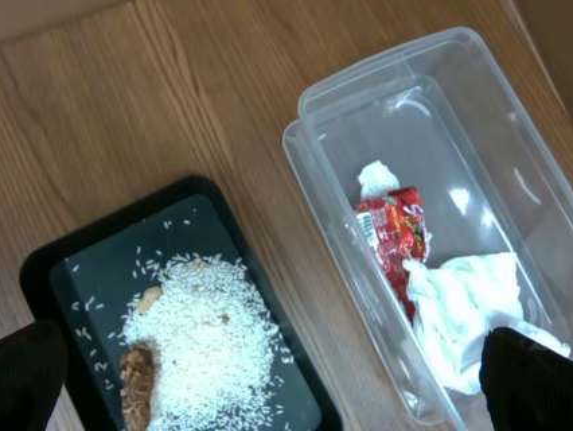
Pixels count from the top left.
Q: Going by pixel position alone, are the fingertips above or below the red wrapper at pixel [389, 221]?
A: below
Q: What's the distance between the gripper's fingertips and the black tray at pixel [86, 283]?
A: 35 cm
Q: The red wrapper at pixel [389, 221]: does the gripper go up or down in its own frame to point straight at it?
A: down
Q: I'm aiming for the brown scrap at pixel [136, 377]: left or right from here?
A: left
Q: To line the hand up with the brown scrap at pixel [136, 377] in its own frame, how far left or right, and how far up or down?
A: left: 12 cm; down: 24 cm
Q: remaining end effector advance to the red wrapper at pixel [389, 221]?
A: 28 cm
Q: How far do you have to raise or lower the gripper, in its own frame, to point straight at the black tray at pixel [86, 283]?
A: down: 18 cm
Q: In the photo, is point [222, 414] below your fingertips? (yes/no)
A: yes
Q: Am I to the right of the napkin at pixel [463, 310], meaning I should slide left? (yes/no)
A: no
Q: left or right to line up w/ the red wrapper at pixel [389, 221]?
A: right
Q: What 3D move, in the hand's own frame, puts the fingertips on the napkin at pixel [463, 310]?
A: right: 17 cm; down: 21 cm; forward: 24 cm
